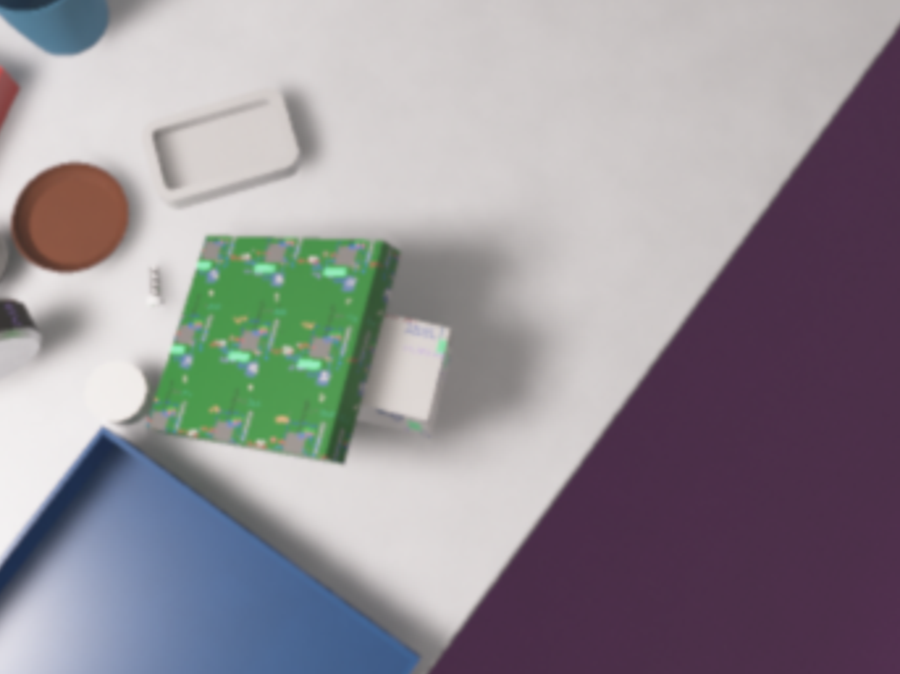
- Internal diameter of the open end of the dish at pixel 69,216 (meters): 0.089
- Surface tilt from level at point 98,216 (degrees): 0
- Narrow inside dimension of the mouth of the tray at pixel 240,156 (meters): 0.054
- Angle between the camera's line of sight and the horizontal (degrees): 77
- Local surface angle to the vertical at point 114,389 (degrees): 90
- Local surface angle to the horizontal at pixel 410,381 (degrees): 0
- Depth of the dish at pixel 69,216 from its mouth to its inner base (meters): 0.011
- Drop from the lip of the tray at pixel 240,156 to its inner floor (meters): 0.015
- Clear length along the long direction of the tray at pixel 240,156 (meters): 0.100
